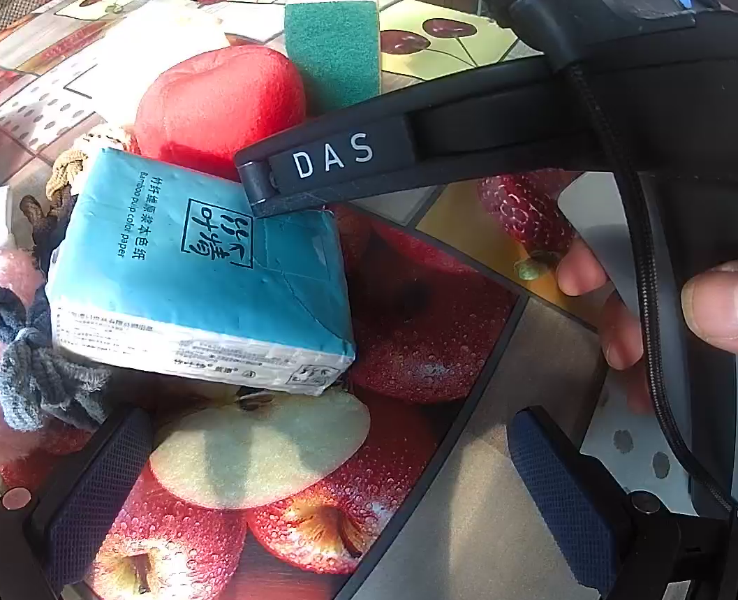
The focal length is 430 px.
Need to know if the blue tissue pack located at (204, 270) is further from the camera than the green-faced sponge located at (334, 54). (Y/N) Answer: N
Which is nearer to the camera, would you say: the point at (82, 203) or the red plush apple located at (218, 103)? Answer: the point at (82, 203)
How much further away from here is the point at (88, 108) than the point at (406, 410)? In cm, please. Answer: 9.2 centimeters
Depth to the point at (561, 82), please. In cm, please. Answer: 5.9 centimeters
Guess how far the point at (290, 207) is from the lens. In cm, please. Answer: 9.9 centimeters
How far are the point at (88, 108) and the blue tissue pack located at (204, 270) from each other? In cm, please. Answer: 21.6 centimeters
